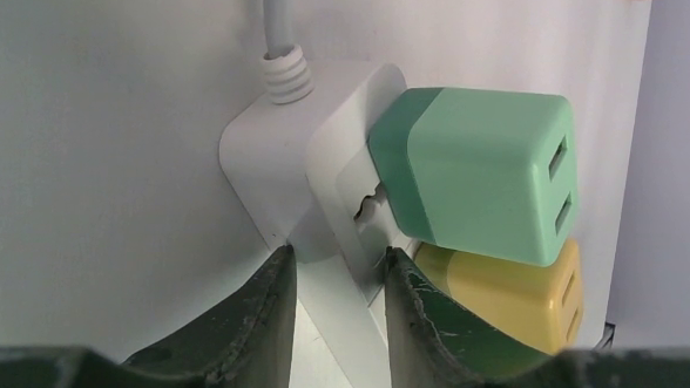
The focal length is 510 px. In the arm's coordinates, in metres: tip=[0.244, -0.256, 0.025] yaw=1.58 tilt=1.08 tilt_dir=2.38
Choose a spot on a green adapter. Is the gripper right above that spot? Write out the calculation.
Green adapter: pixel (472, 148)
Going straight down, the gripper lands at: (291, 246)
Error right in the picture: about -0.006 m (as if seen from straight overhead; perspective puts the point's pixel right of the landing spot)
Error up in the picture: about 0.035 m
Picture right, in the arm's axes = (cos(yaw), sin(yaw)) = (cos(1.58), sin(1.58)) = (-0.009, 1.000)
Picture up, in the arm's axes = (-sin(yaw), cos(yaw)) = (-1.000, -0.009)
Move = error right * picture right + error up * picture up = -0.006 * (-0.009, 1.000) + 0.035 * (-1.000, -0.009) = (-0.035, -0.006) m
Target = tip + move = (0.244, -0.256) + (-0.035, -0.006) = (0.209, -0.262) m
Length of the move = sqrt((-0.035)^2 + (-0.006)^2) = 0.036 m
Lined up (within 0.02 m)? 0.036 >= 0.02, so no
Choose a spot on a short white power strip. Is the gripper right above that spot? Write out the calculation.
Short white power strip: pixel (299, 169)
Going straight down, the gripper lands at: (291, 246)
Error right in the picture: about -0.027 m
Error up in the picture: about 0.030 m
Picture right, in the arm's axes = (cos(yaw), sin(yaw)) = (cos(1.58), sin(1.58)) = (-0.009, 1.000)
Picture up, in the arm's axes = (-sin(yaw), cos(yaw)) = (-1.000, -0.009)
Move = error right * picture right + error up * picture up = -0.027 * (-0.009, 1.000) + 0.030 * (-1.000, -0.009) = (-0.030, -0.027) m
Target = tip + move = (0.244, -0.256) + (-0.030, -0.027) = (0.214, -0.283) m
Length of the move = sqrt((-0.030)^2 + (-0.027)^2) = 0.040 m
Lined up (within 0.02 m)? 0.040 >= 0.02, so no
